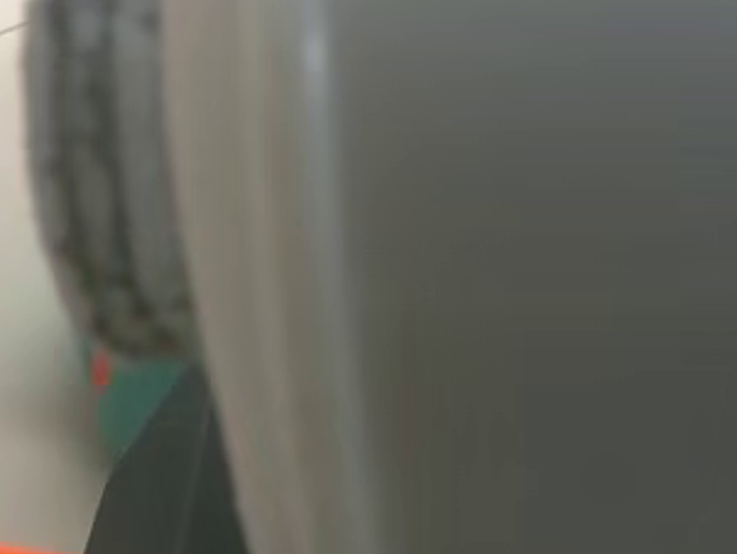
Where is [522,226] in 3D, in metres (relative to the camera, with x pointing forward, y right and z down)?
(0.051, 0.008, -0.003)

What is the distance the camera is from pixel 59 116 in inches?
2.15

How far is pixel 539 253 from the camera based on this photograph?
51 millimetres

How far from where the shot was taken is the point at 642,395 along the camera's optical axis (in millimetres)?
54

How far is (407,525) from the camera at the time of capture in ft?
0.184

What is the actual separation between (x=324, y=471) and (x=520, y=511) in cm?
1.1

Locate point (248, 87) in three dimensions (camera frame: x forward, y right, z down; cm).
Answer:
(5.0, -0.6, -1.0)

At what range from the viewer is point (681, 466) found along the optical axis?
56 mm

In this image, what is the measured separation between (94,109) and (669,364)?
0.115 feet

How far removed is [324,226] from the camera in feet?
0.166

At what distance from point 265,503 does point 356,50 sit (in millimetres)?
27

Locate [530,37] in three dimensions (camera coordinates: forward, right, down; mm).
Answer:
(49, 8, -12)

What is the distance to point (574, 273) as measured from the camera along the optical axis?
5.1 cm

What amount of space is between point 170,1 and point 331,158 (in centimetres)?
1.3

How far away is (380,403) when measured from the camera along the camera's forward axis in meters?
0.054

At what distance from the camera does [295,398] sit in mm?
54
